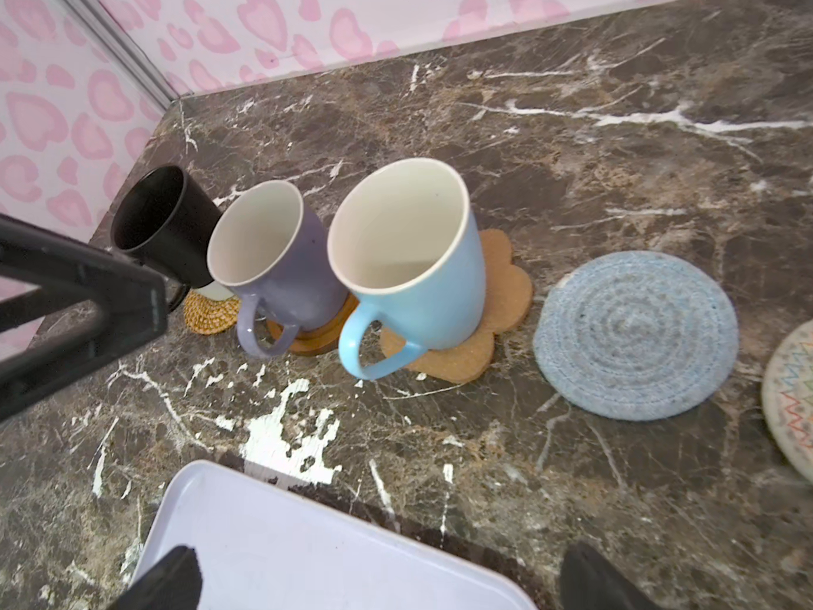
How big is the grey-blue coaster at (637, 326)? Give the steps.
Real span ≈ 10.6 cm
Opposite edges: (614, 417), (662, 253)
Apparent span = √((662 - 614)² + (417 - 253)²) = 171 px
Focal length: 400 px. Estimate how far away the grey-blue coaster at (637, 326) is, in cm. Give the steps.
Distance = focal length · real span / apparent span = 400 · 10.6 / 171 = 24.8 cm
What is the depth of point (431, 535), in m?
0.255
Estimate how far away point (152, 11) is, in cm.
58.6
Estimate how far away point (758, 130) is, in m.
0.266
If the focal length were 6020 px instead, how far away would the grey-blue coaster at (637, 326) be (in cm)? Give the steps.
Distance = focal length · real span / apparent span = 6020 · 10.6 / 171 = 373.2 cm
